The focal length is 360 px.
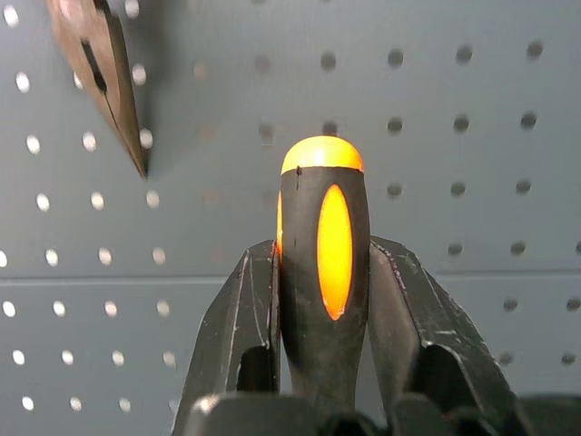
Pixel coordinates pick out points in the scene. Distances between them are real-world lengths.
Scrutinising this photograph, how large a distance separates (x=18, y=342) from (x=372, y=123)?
0.20m

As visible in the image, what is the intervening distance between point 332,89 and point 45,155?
0.14 meters

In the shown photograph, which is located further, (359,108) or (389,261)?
(359,108)

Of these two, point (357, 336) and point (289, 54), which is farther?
point (289, 54)

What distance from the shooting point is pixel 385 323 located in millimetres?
74

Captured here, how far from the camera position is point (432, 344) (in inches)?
2.40

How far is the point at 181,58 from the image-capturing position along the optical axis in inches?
6.34

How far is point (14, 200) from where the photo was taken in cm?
16.9

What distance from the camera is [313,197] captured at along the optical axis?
0.273ft

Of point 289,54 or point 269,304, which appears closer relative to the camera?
point 269,304

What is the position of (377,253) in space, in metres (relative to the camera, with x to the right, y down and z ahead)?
(0.020, 0.008, 0.083)

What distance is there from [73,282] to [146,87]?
100 millimetres

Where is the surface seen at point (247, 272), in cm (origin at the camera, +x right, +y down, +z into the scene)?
(-0.9, 1.1, 7.6)

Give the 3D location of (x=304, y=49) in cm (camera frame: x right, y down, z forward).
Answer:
(0.6, -7.6, 16.0)

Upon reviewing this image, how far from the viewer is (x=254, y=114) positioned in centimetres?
16.7

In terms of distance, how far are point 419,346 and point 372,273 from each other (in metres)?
0.03

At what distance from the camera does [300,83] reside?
0.16 metres

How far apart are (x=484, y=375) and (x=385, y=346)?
2.0 centimetres

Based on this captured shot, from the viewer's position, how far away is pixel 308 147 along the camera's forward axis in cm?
8.6

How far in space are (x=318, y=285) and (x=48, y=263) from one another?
15.2cm

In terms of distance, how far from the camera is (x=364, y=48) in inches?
6.26
